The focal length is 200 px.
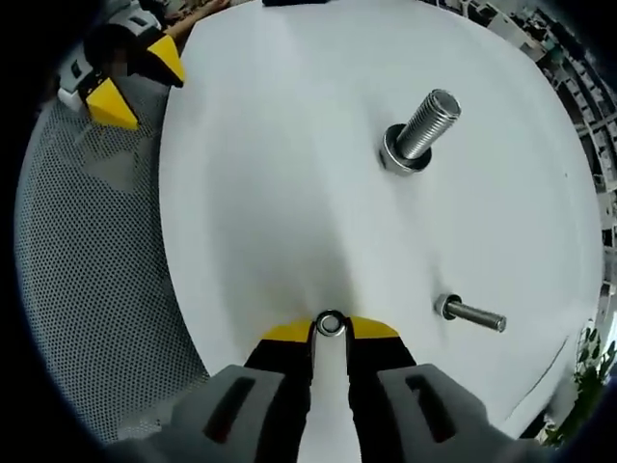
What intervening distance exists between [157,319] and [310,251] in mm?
143

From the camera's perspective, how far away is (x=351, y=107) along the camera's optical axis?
0.463 ft

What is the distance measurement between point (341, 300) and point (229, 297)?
0.076 metres

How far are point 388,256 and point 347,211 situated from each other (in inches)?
1.59

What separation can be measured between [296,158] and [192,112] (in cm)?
12.0

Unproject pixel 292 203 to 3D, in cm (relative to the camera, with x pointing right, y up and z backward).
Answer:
(-1.9, 1.8, -13.2)

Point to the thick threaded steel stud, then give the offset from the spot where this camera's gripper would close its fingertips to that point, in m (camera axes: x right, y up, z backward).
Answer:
(424, 127), offset (0.044, 0.110, 0.039)

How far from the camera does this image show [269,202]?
0.431 ft

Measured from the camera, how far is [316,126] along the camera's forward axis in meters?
0.138

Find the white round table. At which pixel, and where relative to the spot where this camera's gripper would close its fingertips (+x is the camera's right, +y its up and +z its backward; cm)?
(261, 193), offset (-5.1, 8.0, -0.4)

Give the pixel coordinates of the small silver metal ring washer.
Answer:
[329,324]

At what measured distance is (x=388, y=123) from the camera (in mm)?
141

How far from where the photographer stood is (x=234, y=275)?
0.126 meters

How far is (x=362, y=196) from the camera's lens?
133 millimetres

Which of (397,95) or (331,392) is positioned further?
(397,95)

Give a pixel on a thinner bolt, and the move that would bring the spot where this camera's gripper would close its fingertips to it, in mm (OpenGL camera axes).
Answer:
(470, 314), offset (78, 5, 39)

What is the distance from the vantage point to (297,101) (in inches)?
5.54

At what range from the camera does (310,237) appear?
5.11 inches

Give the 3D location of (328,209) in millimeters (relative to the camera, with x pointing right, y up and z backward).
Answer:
(5, 13, -132)
